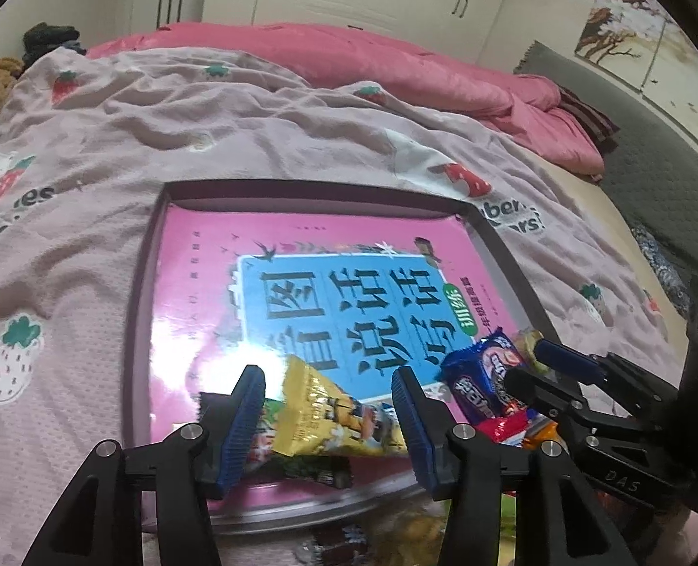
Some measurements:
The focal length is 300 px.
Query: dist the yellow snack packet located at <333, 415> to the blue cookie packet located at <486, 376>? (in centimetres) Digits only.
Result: 11.1
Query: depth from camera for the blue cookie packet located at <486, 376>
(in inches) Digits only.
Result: 6.8
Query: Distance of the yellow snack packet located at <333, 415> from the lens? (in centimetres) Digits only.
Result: 11.2
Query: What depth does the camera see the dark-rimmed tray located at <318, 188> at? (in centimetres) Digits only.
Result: 24.9
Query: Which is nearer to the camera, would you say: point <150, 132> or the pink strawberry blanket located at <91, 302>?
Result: pink strawberry blanket located at <91, 302>
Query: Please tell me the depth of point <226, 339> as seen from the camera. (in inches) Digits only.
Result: 6.6
